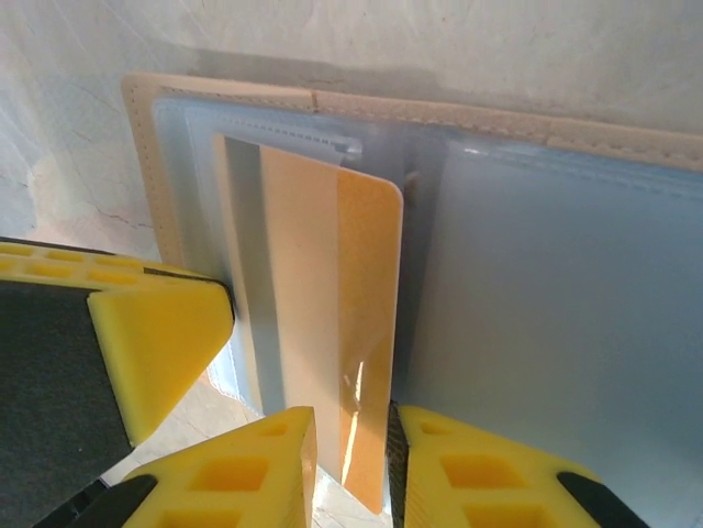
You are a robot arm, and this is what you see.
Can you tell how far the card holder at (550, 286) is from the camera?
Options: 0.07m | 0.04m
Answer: 0.07m
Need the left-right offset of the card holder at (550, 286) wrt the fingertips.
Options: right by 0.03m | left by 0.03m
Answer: right by 0.03m
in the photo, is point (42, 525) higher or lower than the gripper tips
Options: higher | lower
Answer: lower
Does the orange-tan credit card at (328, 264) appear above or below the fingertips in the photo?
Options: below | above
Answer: above
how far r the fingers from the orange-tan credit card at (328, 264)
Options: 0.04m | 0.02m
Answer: 0.04m
